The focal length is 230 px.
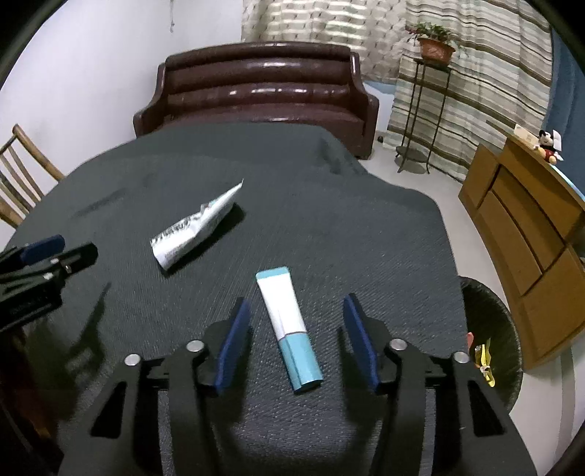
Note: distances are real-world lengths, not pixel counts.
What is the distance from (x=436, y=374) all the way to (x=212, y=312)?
5.10 inches

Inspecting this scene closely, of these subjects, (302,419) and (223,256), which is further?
(223,256)

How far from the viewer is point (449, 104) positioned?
1209 millimetres

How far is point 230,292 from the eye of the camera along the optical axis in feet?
0.478

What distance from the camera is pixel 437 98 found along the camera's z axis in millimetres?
1223

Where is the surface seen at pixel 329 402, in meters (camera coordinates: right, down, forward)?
(0.018, 0.083, 0.097)

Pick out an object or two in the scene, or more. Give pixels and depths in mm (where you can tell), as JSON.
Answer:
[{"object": "plant stand", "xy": [420, 110]}, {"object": "crumpled white wrapper", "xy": [197, 228], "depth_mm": 160}, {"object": "wooden sideboard", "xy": [530, 226]}, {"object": "dark round trash bin", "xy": [491, 334]}, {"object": "dark table cloth", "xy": [329, 226], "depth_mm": 192}, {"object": "wooden chair", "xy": [22, 172]}]

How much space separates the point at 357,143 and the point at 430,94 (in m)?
0.809

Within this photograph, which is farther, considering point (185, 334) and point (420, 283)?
point (420, 283)

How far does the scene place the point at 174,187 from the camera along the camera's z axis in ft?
0.780

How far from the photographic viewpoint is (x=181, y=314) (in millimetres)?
131

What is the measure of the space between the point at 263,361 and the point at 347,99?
2.023m

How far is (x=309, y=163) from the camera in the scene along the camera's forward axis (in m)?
0.332

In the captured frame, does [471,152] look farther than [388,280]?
Yes

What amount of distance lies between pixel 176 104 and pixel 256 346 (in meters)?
2.096

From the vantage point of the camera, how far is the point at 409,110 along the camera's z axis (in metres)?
1.456

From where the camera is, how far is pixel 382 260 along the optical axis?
167mm

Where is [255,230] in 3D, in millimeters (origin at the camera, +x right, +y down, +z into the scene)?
(-35, -13, 188)
